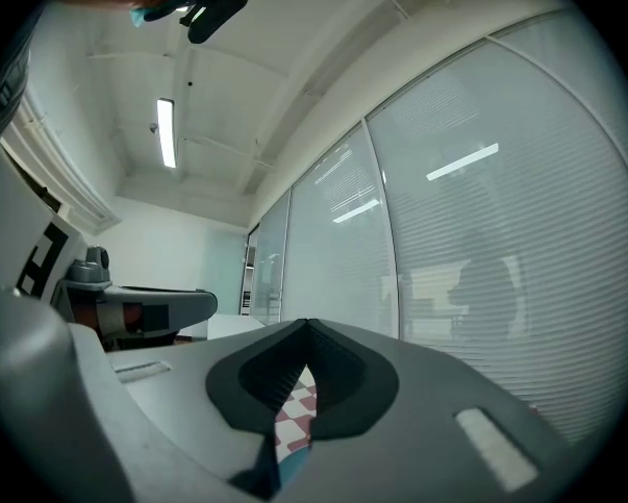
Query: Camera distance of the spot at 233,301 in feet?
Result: Roughly 9.5 feet.
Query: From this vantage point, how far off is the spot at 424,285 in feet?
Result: I'd say 1.7 feet.
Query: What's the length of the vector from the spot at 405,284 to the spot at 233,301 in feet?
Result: It comes to 10.3 feet.
